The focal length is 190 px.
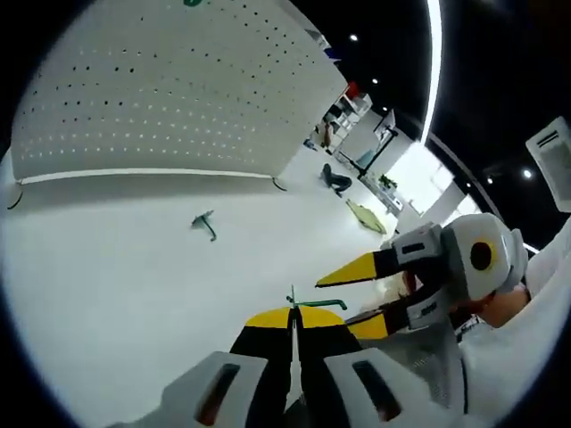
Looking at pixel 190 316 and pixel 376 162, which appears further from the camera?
pixel 376 162

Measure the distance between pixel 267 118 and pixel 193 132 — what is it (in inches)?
6.50

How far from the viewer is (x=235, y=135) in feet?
1.159

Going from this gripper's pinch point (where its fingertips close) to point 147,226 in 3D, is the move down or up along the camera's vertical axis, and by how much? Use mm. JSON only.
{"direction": "up", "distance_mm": 40}

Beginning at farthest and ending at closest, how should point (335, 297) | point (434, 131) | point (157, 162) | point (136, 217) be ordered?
1. point (434, 131)
2. point (335, 297)
3. point (157, 162)
4. point (136, 217)

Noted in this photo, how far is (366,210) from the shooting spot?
95.9 cm

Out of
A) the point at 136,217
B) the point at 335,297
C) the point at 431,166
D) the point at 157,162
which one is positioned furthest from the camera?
the point at 431,166

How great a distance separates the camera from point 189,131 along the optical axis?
27.6 centimetres

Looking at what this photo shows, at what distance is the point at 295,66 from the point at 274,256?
1.240 feet

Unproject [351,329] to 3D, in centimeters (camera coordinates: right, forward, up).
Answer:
(4.7, 12.0, -8.4)

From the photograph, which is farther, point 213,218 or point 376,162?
point 376,162

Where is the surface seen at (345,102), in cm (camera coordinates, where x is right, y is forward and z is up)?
(130.7, 369.8, 271.3)

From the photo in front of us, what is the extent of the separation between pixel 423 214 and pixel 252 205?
19.151 ft

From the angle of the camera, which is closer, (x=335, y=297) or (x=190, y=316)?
(x=190, y=316)

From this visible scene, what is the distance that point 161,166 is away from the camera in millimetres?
285

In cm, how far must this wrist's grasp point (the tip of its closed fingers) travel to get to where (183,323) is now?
13.3

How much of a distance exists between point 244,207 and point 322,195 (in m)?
0.420

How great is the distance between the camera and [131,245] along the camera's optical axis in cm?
17.4

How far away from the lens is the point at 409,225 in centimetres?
482.4

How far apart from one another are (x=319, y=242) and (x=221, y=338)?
0.332 m

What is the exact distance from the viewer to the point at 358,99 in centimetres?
397.1

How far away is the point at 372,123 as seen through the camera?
4.549 meters

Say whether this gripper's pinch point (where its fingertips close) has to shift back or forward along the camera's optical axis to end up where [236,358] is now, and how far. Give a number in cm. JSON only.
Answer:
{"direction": "back", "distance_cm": 7.2}

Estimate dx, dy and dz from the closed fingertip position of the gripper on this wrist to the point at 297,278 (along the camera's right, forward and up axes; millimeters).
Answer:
(16, 195, -55)

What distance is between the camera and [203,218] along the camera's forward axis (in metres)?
0.276

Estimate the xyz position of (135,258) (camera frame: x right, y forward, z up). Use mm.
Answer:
(-188, 168, -48)

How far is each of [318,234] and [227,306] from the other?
0.318 metres
